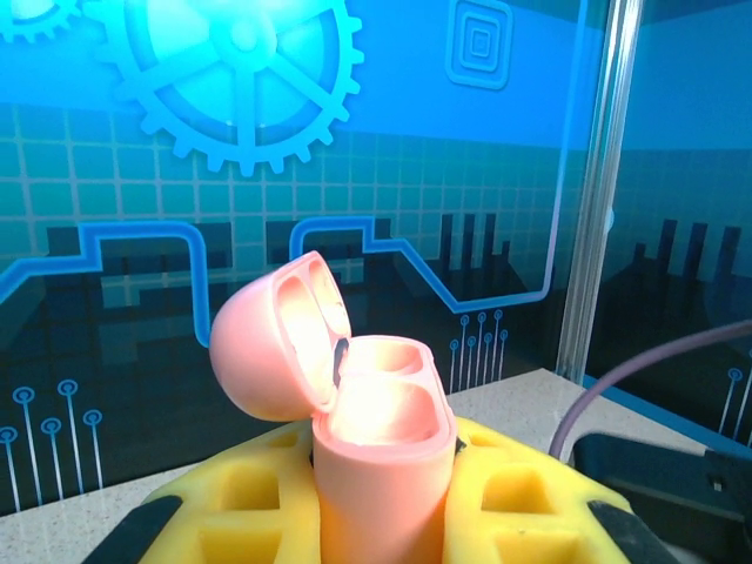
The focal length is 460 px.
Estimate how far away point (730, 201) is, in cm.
64.2
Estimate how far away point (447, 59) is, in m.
0.618
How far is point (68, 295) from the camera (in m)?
0.456
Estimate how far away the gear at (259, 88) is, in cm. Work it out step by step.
True span ≈ 26.3 cm
Edges: (119, 88), (358, 88)
Span in pixels = 358 - 119 = 239 px
Depth = focal length × true span / span in pixels = 460 × 26.3 / 239 = 50.6 cm
